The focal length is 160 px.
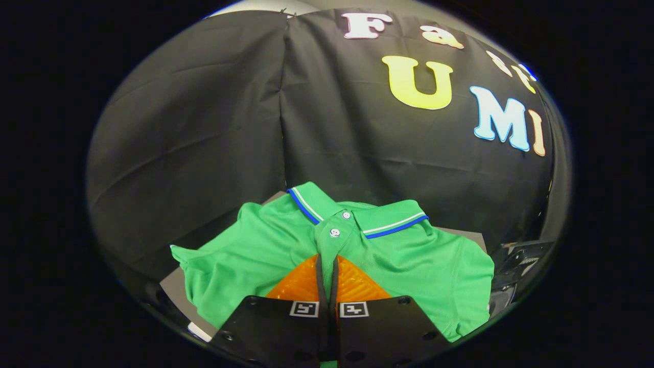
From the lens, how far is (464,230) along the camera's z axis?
63.7cm

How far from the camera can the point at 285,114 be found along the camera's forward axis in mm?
609

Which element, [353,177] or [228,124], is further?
[353,177]

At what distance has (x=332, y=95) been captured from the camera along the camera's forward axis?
22.75 inches

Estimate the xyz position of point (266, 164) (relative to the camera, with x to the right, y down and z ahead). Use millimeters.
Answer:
(-263, -105, 624)

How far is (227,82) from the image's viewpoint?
1.187 ft

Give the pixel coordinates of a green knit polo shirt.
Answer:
[419,266]

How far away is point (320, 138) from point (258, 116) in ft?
0.933

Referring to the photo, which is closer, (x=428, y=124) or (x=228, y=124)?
(x=228, y=124)

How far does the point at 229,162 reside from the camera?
0.495 m

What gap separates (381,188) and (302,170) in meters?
0.380

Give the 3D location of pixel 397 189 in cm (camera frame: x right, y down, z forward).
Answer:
(30.6, 1.0, 72.2)

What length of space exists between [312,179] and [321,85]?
19.37 inches

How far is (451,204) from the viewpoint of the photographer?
0.633m

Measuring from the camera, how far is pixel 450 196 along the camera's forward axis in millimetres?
621

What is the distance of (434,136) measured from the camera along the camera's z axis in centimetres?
56.1

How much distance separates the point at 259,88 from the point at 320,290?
0.702 metres

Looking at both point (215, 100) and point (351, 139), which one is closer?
point (215, 100)
